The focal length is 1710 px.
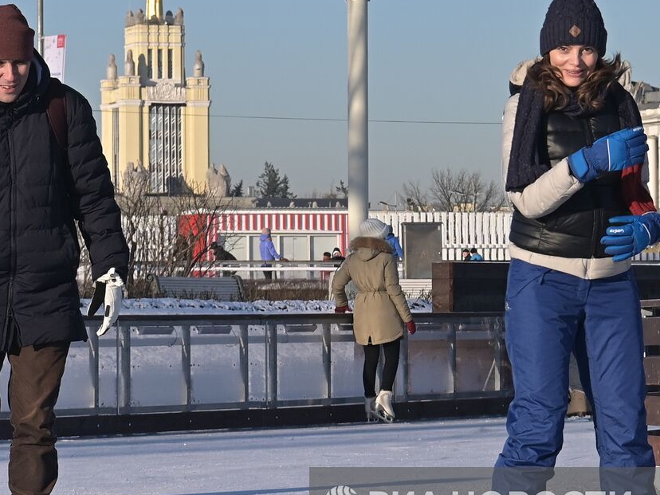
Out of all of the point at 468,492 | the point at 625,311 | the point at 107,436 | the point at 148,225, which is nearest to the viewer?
the point at 625,311

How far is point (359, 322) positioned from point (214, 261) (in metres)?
21.8

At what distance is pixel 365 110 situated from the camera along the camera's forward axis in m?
22.3

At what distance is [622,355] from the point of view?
4512 millimetres

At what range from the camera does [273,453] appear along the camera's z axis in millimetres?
10011

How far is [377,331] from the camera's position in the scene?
481 inches

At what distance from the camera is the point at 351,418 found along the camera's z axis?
12579 mm

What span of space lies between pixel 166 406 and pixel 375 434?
145 centimetres

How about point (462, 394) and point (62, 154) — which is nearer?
point (62, 154)

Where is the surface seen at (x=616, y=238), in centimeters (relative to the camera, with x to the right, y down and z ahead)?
(75, -2, 446)

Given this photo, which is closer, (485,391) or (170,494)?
(170,494)

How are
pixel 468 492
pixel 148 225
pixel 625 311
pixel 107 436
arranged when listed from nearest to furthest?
pixel 625 311 → pixel 468 492 → pixel 107 436 → pixel 148 225

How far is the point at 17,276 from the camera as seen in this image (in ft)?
15.6

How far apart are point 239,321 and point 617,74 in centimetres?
767

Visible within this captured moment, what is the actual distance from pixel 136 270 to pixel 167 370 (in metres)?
17.2

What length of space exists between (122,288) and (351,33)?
17.5 meters

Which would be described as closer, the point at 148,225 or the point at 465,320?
the point at 465,320

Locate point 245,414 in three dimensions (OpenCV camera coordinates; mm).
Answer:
(-597, 1178, 11970)

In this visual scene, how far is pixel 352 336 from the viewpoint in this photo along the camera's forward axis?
12.7 meters

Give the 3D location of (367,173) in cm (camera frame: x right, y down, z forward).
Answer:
(49, -97, 2238)

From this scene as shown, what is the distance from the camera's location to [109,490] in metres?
7.95

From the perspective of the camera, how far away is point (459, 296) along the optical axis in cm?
1427

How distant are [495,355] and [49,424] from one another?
879 centimetres
